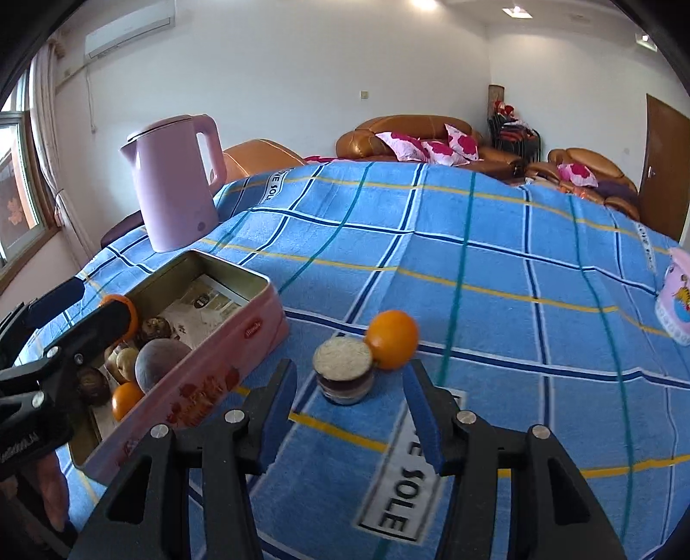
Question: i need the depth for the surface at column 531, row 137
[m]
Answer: About 2.466 metres.

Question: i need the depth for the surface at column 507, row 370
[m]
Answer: About 0.153 metres.

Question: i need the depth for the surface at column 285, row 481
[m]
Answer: About 0.115 metres.

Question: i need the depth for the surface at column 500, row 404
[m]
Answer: About 0.136 metres.

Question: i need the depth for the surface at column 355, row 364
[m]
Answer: About 0.141 metres.

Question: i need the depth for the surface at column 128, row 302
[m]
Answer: About 0.181 metres.

